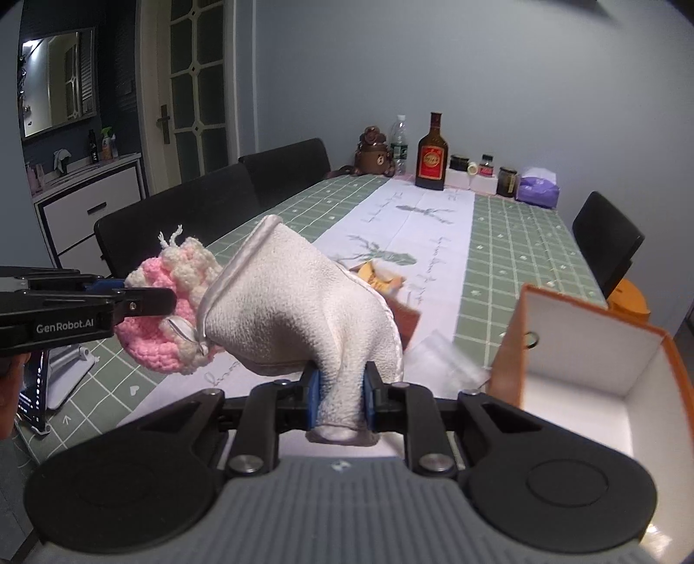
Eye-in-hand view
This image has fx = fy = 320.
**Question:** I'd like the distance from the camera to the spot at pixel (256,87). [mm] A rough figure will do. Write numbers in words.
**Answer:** One thousand one hundred eighty-nine millimetres.

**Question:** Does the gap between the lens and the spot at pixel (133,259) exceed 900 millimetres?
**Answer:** Nope.

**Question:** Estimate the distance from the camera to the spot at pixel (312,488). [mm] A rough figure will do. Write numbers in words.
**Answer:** Fifty millimetres.

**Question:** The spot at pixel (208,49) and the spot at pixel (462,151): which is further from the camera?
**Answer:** The spot at pixel (208,49).

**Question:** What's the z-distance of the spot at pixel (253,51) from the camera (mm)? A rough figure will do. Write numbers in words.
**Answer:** One thousand ninety-one millimetres.

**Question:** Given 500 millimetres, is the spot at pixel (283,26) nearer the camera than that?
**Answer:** Nope.

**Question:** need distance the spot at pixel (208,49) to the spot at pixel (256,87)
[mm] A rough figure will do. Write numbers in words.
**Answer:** Five hundred three millimetres.

